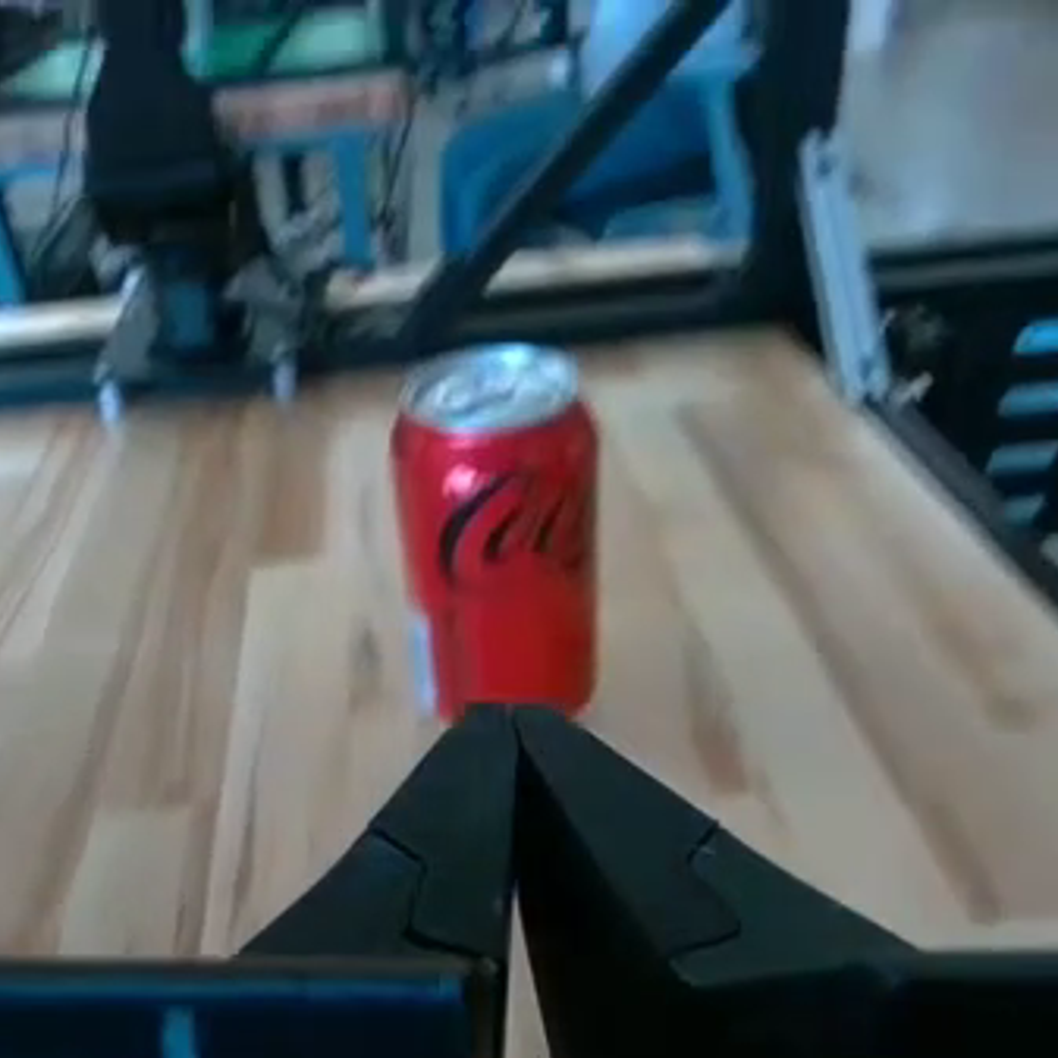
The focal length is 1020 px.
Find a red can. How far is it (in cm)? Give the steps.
Location: (500, 572)
Edge pixels: (401, 537), (595, 527)
Size in the image = √((595 - 401)² + (537 - 527)²) = 194 px
Actual size ≈ 6.1 cm
Distance = focal length · actual size / size in the image = 1020 · 6.1 / 194 = 32.1 cm
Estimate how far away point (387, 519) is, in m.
0.491
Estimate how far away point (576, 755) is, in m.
0.090
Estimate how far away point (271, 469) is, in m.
0.545
